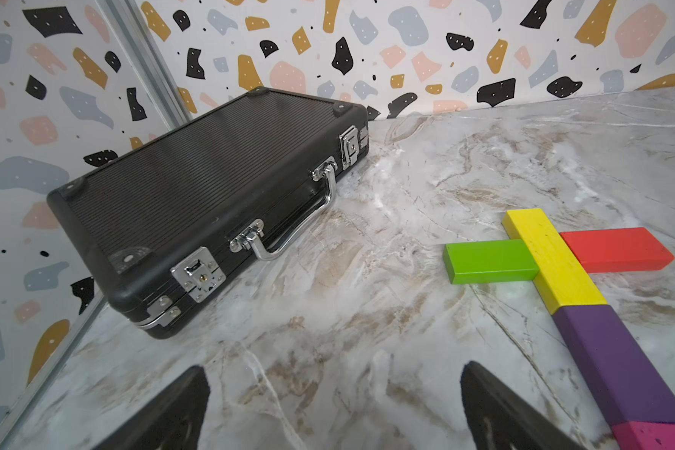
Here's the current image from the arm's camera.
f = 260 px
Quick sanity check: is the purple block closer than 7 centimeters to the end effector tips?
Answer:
No
